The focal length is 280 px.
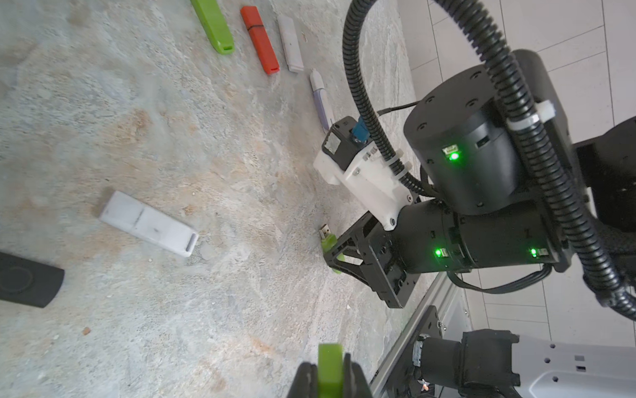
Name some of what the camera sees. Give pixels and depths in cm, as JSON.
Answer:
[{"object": "usb drive", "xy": [328, 239], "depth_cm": 31.2}, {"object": "matching green cover", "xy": [330, 384], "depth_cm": 7.7}]

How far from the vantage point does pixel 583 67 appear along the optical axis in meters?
0.482

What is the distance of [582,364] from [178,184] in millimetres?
429

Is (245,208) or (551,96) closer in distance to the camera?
(551,96)

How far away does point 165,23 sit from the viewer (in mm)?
215

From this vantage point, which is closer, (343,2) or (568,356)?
(568,356)

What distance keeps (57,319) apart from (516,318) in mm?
855

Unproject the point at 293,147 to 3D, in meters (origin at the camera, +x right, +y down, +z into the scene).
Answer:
(-0.025, -0.049, 0.295)

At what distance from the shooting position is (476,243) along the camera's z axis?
0.190 meters

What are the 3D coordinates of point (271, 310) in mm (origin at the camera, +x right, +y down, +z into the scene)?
(-41, 93, 248)

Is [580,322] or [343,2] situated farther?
[580,322]

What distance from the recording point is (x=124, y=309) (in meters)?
0.171

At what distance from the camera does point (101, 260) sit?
166 mm

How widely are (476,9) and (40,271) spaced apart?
0.228 meters

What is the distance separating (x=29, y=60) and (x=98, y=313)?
130 millimetres

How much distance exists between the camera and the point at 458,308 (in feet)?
1.964

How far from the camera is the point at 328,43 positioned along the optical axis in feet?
1.203

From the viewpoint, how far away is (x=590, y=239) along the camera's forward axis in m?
0.130
